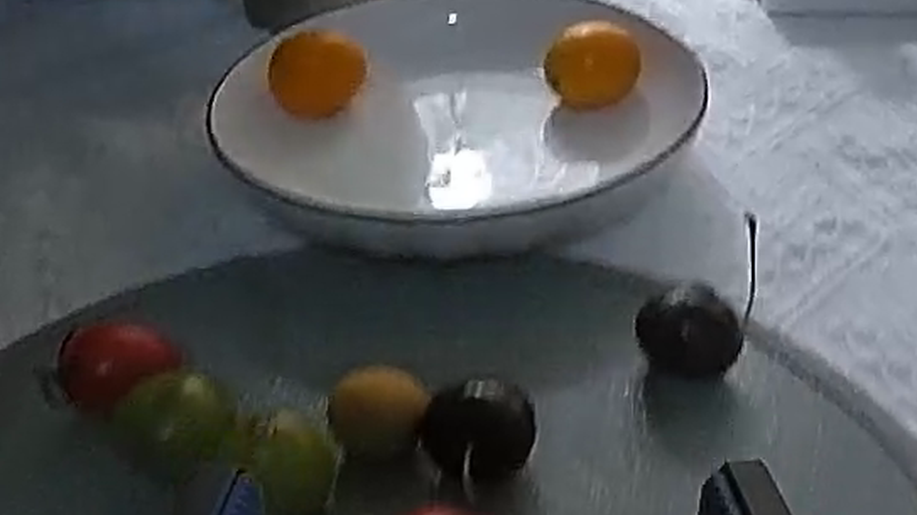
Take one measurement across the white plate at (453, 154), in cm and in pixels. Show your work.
Real span ≈ 17.3 cm
Edge pixels: (212, 142), (707, 102)
Apparent span = √((707 − 212)² + (142 − 102)²) = 497 px
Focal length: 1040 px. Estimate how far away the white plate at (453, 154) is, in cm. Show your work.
Depth = focal length × real span ÷ apparent span = 1040 × 17.3 ÷ 497 = 36.2 cm
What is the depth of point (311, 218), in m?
0.312
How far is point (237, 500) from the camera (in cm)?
11.1
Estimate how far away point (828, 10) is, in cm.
46.6
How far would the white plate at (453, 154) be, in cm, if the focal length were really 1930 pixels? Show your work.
Depth = focal length × real span ÷ apparent span = 1930 × 17.3 ÷ 497 = 67.2 cm
